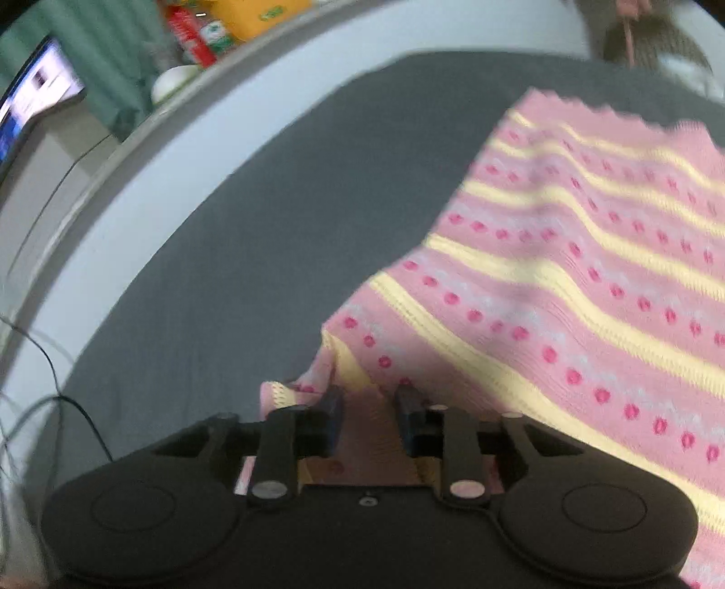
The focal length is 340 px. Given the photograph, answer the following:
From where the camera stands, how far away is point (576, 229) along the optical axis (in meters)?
0.148

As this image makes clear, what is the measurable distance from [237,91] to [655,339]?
53.1 centimetres

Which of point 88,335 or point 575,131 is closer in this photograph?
point 575,131

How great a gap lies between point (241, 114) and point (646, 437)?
547 millimetres

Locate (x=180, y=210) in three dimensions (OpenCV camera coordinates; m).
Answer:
(-0.279, -0.156, 0.423)

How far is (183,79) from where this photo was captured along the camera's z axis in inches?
14.05

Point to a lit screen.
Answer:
(32, 109)

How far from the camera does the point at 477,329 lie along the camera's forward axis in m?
0.150

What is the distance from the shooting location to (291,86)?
0.419 m

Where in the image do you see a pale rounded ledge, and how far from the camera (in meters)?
[190,136], 0.377 meters

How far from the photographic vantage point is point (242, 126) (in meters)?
0.414

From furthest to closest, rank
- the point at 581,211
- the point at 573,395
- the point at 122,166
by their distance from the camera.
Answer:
1. the point at 122,166
2. the point at 581,211
3. the point at 573,395

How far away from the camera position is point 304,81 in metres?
0.425

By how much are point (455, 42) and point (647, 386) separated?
0.741m

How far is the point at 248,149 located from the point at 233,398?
1.282ft

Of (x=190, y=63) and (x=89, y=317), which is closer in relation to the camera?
(x=89, y=317)

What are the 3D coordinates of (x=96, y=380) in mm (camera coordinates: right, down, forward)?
(-348, 81, 320)

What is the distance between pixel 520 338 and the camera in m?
0.134

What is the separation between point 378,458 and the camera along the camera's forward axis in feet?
0.411
